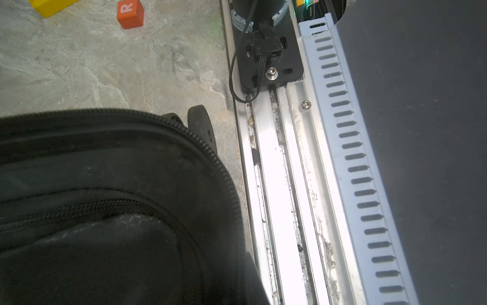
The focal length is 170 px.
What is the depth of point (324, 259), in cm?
15.2
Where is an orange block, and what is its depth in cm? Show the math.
Pixel: (129, 13)
Opposite edges: (117, 14), (143, 14)
Size in pixels = 143 - 117 = 26 px
Actual size ≈ 3.4 cm
Distance = focal length × actual size / size in pixels = 170 × 3.4 / 26 = 22.2 cm
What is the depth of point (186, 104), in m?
0.21
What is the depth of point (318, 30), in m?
0.20
